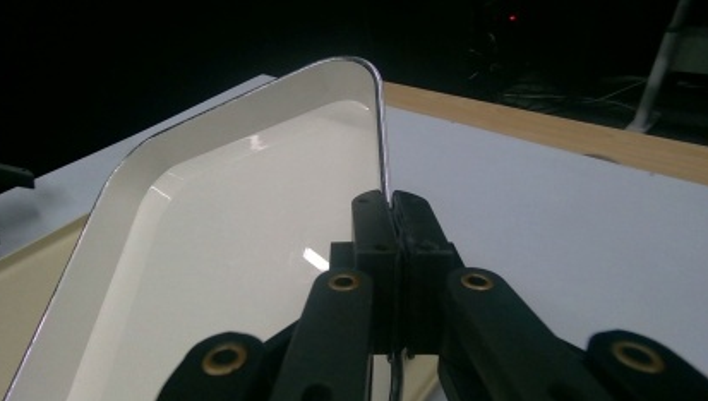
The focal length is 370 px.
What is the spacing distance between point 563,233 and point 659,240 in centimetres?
6.3

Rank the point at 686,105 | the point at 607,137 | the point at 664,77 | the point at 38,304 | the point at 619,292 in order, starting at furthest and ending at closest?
1. the point at 686,105
2. the point at 664,77
3. the point at 607,137
4. the point at 38,304
5. the point at 619,292

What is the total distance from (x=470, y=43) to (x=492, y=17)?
210mm

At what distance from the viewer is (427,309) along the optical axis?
79mm

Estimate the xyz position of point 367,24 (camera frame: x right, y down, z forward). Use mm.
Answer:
(56, -715, 1507)

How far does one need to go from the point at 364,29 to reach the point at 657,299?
149.3 centimetres

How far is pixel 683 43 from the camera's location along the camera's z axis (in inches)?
47.71

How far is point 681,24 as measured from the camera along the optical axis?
117.7 centimetres

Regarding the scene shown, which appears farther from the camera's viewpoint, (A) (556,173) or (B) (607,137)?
(B) (607,137)

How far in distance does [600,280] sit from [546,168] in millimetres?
128

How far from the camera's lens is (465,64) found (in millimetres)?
1584

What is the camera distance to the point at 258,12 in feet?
3.738

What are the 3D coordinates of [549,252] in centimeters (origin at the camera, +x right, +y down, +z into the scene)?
(14.5, 3.9, 27.5)

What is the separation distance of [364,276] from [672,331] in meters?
0.244

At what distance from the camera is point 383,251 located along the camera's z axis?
0.255ft

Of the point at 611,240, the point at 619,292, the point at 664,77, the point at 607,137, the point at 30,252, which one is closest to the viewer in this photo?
the point at 619,292

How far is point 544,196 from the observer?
1.051ft

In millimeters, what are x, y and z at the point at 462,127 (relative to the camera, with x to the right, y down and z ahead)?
(123, -83, 425)

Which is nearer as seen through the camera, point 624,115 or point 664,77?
point 664,77

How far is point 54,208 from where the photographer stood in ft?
1.436

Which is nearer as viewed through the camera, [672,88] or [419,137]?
[419,137]

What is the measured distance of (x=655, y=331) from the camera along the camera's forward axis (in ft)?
0.721

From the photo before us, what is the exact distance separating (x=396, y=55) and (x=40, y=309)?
58.87 inches
